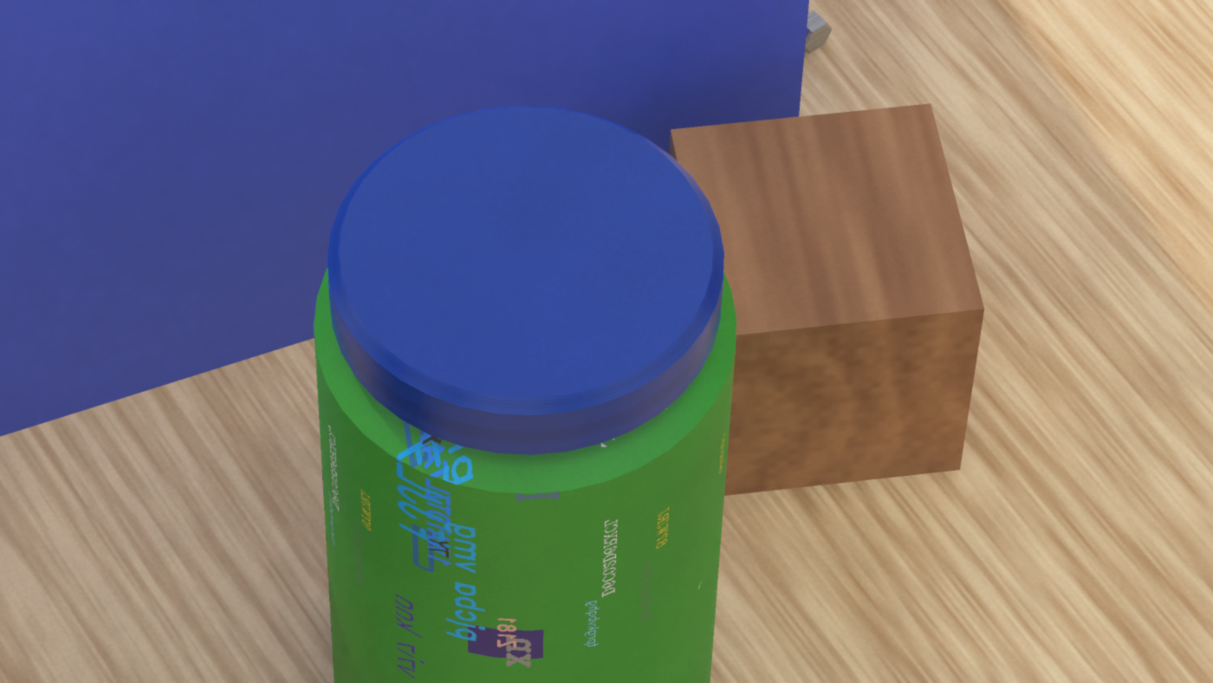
The scene depth at the point at [952, 263] is 81.3 cm.
From the viewpoint of this photo, the block @ [840, 295] is 80.8 cm away.
The point at [292, 272] is farther from the camera than the jar @ [524, 407] by 17.5 cm.
The distance from the camera to the point at [657, 315] is 68.3 cm.
